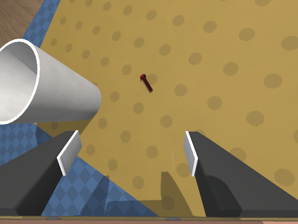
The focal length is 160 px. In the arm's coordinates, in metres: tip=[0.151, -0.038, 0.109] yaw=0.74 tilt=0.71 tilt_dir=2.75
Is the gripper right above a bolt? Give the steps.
Bolt: at (146, 82)
Going straight down, the gripper lands at: (172, 136)
Gap right in the picture ≈ -0.033 m
Gap up in the picture ≈ 0.072 m
Picture right, in the arm's axes = (cos(yaw), sin(yaw)) = (cos(0.74), sin(0.74)) = (0.738, 0.674)
Picture up, in the arm's axes = (-sin(yaw), cos(yaw)) = (-0.674, 0.738)
Move = gap right * picture right + gap up * picture up = -0.033 * (0.738, 0.674) + 0.072 * (-0.674, 0.738) = (-0.073, 0.031) m
Target = tip + move = (0.151, -0.038) + (-0.073, 0.031) = (0.078, -0.007) m
Distance to move = sqrt((-0.073)^2 + 0.031^2) = 0.079 m
Lined up (within 0.02 m)? 0.079 >= 0.02, so no
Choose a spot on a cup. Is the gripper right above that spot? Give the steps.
Cup: at (49, 91)
Going straight down, the gripper lands at: (172, 136)
Gap right in the picture ≈ -0.100 m
Gap up in the picture ≈ 0.044 m
Picture right, in the arm's axes = (cos(yaw), sin(yaw)) = (cos(0.74), sin(0.74)) = (0.738, 0.674)
Picture up, in the arm's axes = (-sin(yaw), cos(yaw)) = (-0.674, 0.738)
Move = gap right * picture right + gap up * picture up = -0.100 * (0.738, 0.674) + 0.044 * (-0.674, 0.738) = (-0.103, -0.035) m
Target = tip + move = (0.151, -0.038) + (-0.103, -0.035) = (0.048, -0.073) m
Distance to move = sqrt((-0.103)^2 + (-0.035)^2) = 0.109 m
Lined up (within 0.02 m)? 0.109 >= 0.02, so no
